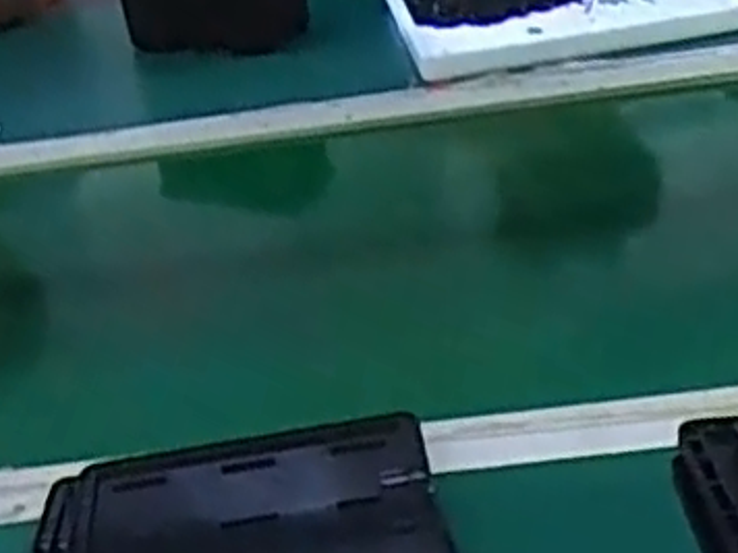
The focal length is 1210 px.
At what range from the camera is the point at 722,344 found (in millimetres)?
1713

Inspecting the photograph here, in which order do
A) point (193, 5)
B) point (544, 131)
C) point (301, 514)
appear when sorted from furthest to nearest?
point (544, 131) > point (193, 5) > point (301, 514)

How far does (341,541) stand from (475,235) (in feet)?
3.958

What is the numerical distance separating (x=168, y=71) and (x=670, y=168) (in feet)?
2.451

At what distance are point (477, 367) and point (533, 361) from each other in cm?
8.2

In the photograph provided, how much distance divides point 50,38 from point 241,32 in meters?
0.407

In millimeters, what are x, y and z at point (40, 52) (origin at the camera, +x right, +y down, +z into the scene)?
(-401, -273, 1484)

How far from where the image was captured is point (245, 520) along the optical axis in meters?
0.537

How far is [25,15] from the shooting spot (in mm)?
1446

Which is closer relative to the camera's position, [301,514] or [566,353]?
[301,514]

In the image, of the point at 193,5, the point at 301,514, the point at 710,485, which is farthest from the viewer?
the point at 193,5

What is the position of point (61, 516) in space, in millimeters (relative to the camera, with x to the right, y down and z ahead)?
(-146, 114, 567)

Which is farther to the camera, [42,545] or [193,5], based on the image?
[193,5]

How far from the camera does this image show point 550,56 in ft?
3.408

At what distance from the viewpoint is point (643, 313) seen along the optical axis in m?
1.732

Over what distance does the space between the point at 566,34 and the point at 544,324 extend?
74.3cm

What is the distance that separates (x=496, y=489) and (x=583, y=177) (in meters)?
1.190

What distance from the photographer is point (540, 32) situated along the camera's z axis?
1.075 meters

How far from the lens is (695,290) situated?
1713 millimetres

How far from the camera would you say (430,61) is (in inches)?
41.09

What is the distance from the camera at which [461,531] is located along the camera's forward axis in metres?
0.516

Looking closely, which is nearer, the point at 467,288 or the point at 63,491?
the point at 63,491

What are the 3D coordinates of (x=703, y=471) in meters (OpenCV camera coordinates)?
(0.112, 0.065, 0.405)
